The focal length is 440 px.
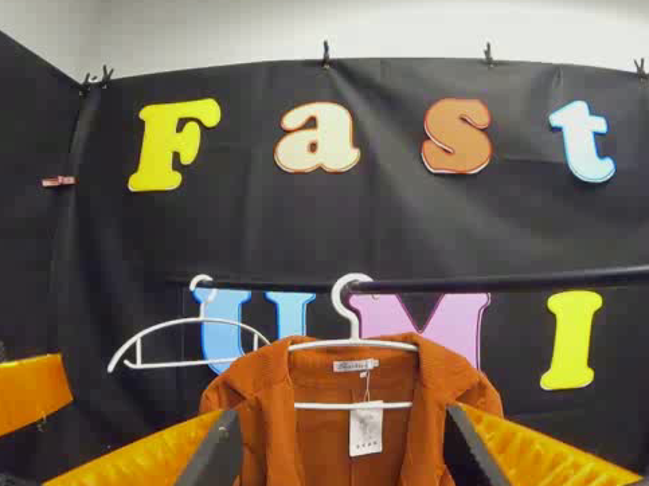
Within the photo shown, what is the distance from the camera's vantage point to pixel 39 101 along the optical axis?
1.09 m

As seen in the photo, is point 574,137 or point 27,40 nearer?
point 574,137

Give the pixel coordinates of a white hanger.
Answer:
[351,340]

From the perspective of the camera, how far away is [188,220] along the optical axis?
3.767 ft

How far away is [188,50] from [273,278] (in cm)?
127.2

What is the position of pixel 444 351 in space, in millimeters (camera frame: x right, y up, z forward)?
(155, -163, 532)

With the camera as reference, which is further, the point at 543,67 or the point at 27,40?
the point at 27,40

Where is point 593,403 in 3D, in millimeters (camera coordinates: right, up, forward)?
(717, -509, 917)

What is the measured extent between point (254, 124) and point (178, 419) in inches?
38.77

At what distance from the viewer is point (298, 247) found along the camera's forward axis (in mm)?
1121

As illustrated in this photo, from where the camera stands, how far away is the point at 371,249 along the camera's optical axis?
110.3cm

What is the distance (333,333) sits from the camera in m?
1.07

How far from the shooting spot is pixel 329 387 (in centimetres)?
54.8

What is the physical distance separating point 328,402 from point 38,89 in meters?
1.35

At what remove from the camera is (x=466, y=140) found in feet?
3.70

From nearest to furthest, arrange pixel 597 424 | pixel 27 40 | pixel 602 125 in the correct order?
pixel 597 424
pixel 602 125
pixel 27 40

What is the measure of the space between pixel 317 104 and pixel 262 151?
0.753 ft

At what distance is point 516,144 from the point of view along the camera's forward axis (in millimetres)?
1109
